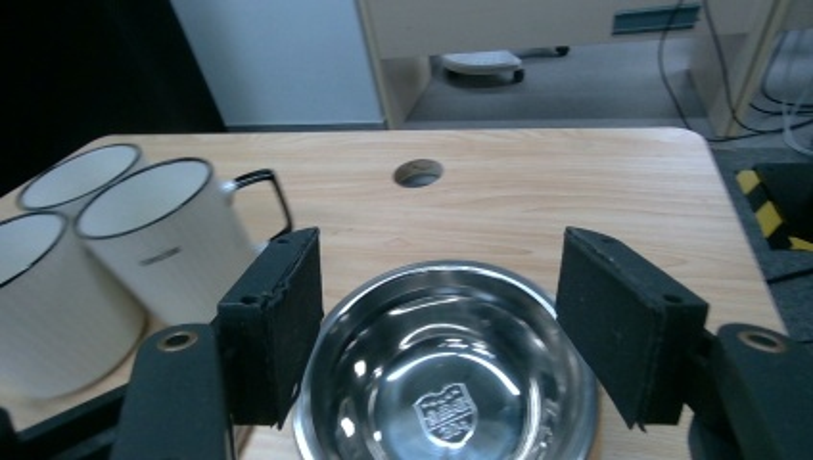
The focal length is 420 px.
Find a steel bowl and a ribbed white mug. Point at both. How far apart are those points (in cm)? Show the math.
Steel bowl: at (449, 376), depth: about 23.1 cm
Ribbed white mug: at (71, 324), depth: about 25.4 cm
Gap across the image: about 23.1 cm
Depth gap = 25.4 - 23.1 = 2.3 cm
Distance = sqrt(gap across the image^2 + depth gap^2) = sqrt(23.1^2 + 2.3^2) = 23.2 cm
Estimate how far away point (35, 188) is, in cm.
31.2
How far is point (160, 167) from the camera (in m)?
0.303
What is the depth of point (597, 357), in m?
0.084
